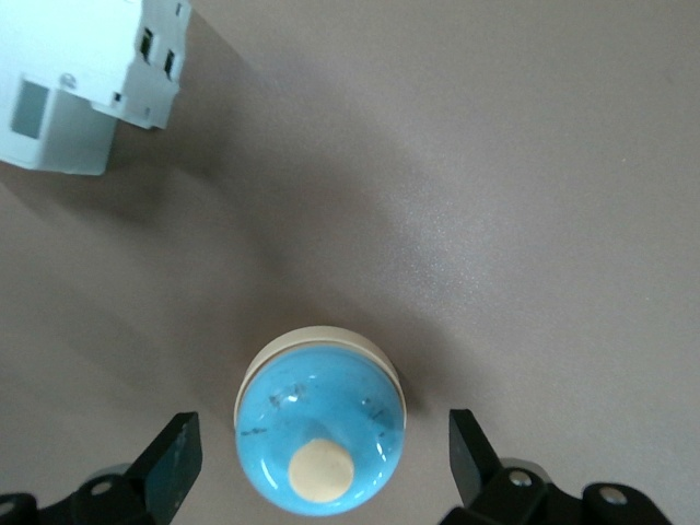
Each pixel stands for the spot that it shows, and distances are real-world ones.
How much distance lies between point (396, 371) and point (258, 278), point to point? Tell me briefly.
That's roughly 6.3 cm.
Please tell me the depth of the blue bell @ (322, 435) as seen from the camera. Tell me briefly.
That's 12.6 cm.
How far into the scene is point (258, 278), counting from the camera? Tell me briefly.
That's 15.5 cm.
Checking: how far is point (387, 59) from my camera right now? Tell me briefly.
14.5 cm or so.
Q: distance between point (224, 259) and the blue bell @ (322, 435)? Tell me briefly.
Around 7.0 cm, point to point.
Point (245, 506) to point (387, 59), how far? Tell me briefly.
I get 17.9 cm.
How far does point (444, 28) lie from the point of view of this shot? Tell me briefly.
14.5 cm, roughly.
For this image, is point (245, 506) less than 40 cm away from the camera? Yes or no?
yes
